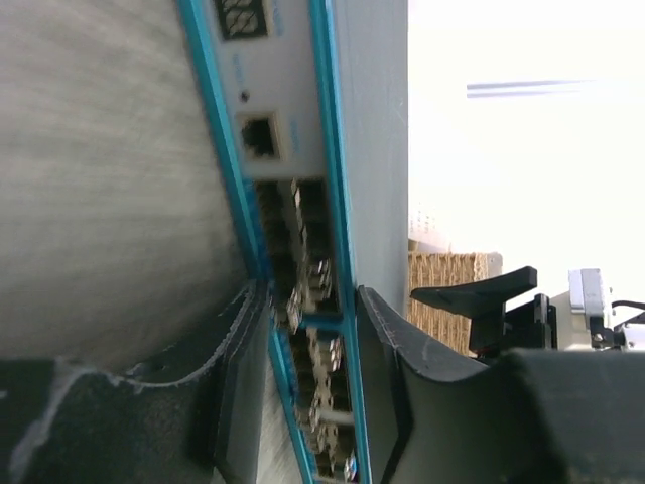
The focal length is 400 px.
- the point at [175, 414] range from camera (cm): 5.2
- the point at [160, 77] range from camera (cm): 10.4
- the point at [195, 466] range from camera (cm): 6.4
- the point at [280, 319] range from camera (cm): 15.8
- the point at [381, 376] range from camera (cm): 9.3
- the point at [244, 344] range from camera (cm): 9.1
